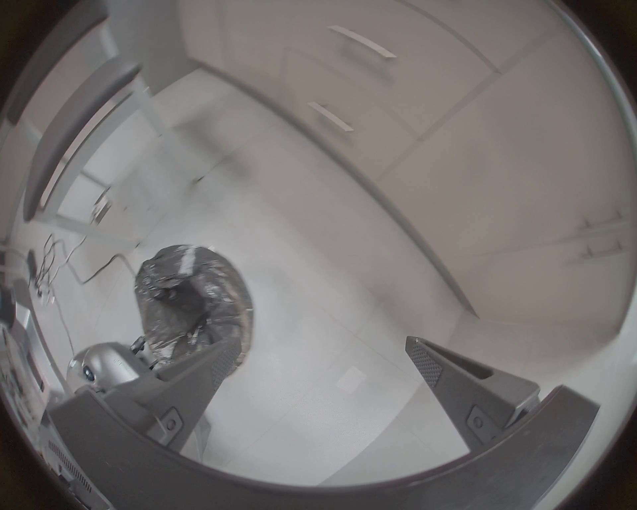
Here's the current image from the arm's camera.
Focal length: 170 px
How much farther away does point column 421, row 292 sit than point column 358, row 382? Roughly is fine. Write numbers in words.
one hundred two millimetres
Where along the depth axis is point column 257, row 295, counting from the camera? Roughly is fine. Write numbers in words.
five hundred eighteen millimetres
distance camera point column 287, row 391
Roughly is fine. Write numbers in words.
four hundred ninety-four millimetres
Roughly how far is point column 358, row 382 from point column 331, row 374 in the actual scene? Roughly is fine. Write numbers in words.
one hundred eighteen millimetres
